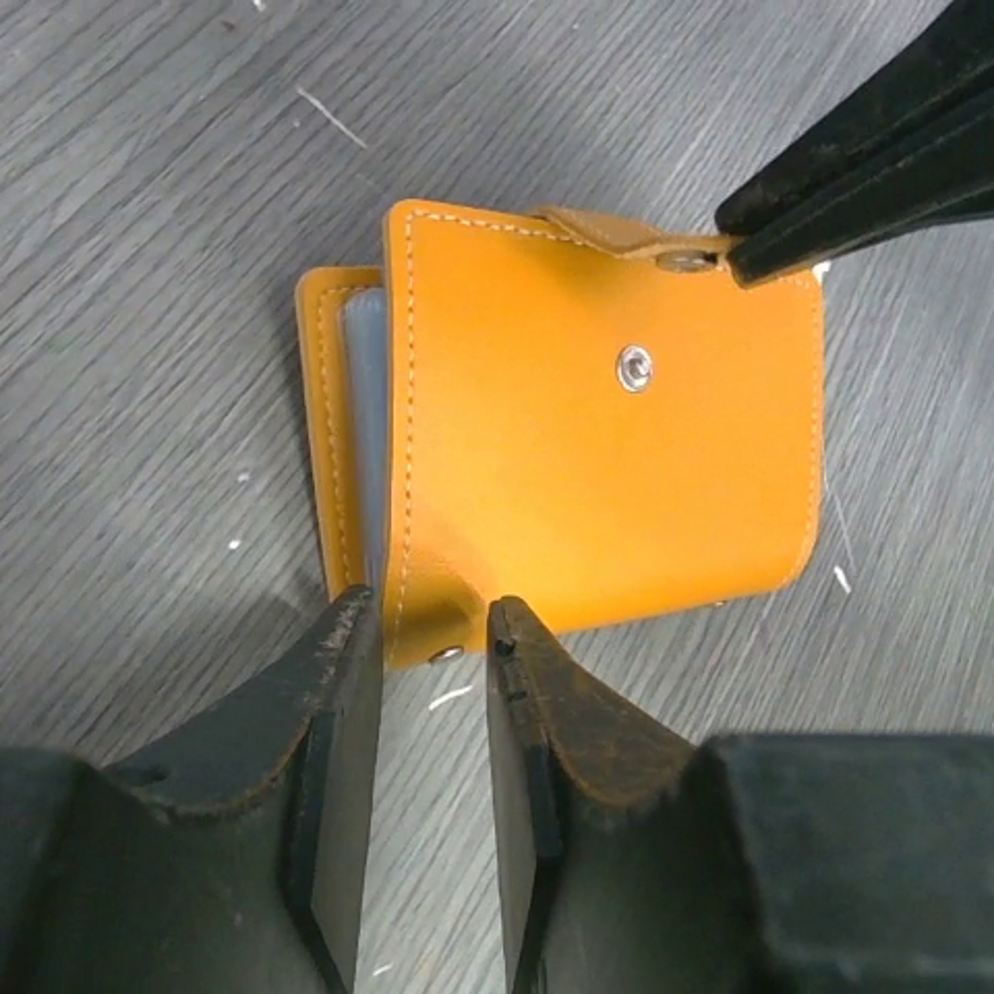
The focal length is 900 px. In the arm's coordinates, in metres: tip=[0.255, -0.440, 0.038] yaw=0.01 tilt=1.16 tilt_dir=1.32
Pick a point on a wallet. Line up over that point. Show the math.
Wallet: at (564, 392)
Going straight down, the gripper lands at: (416, 612)
Error right in the picture ≈ 0.025 m
Error up in the picture ≈ 0.041 m
Picture right, in the arm's axes = (cos(yaw), sin(yaw)) = (cos(0.01), sin(0.01)) = (1.000, 0.010)
Picture up, in the arm's axes = (-sin(yaw), cos(yaw)) = (-0.010, 1.000)
Move = error right × picture right + error up × picture up = 0.025 × (1.000, 0.010) + 0.041 × (-0.010, 1.000) = (0.025, 0.041) m
Goal = tip + move = (0.255, -0.440) + (0.025, 0.041) = (0.280, -0.399) m
Length of the move = √(0.025² + 0.041²) = 0.048 m
Lined up before the move (within 0.02 m)? 0.048 ≥ 0.02, so no
